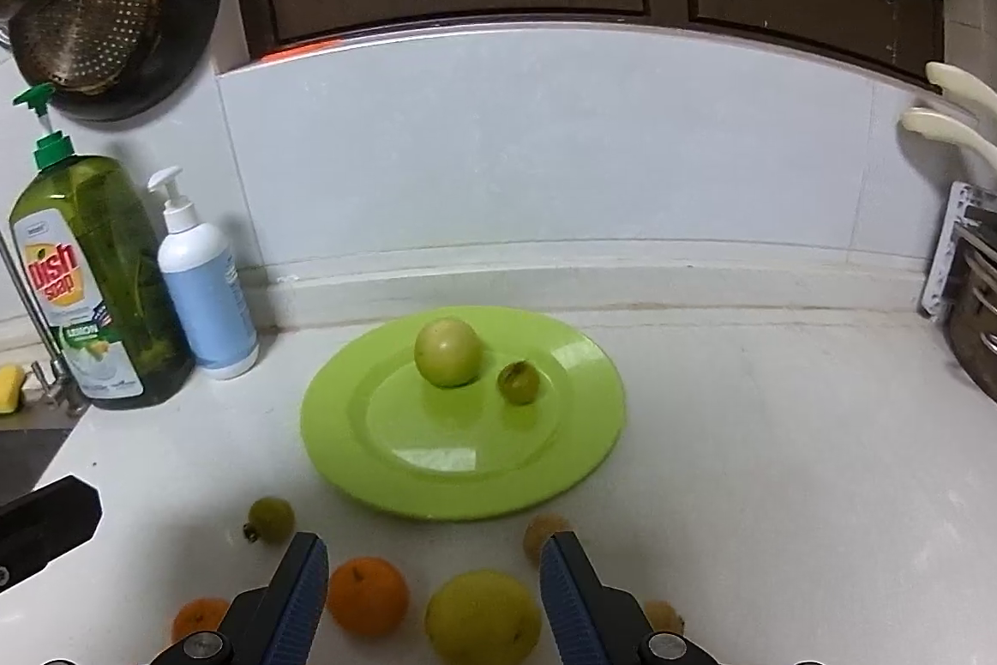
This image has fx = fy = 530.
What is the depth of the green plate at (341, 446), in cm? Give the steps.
Actual size: about 22.1 cm
Edge pixels: (300, 420), (626, 407)
Apparent size = sqrt((626 - 300)^2 + (420 - 407)^2) = 326 px
Distance = focal length * actual size / apparent size = 530 * 22.1 / 326 = 35.9 cm
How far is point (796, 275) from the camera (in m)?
0.42
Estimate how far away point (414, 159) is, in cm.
40.5
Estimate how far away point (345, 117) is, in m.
0.38
